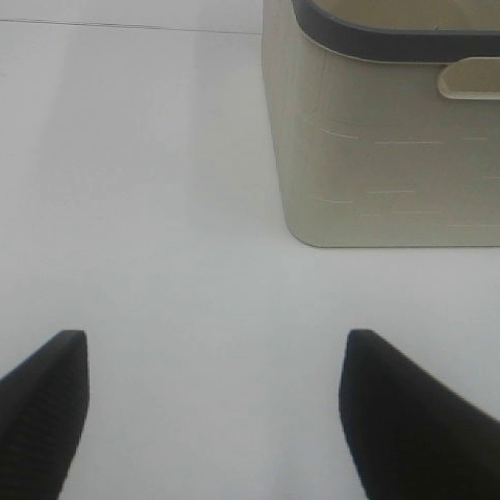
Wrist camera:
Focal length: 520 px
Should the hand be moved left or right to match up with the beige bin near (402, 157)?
right
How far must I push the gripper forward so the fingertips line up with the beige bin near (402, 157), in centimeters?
26.7 centimeters
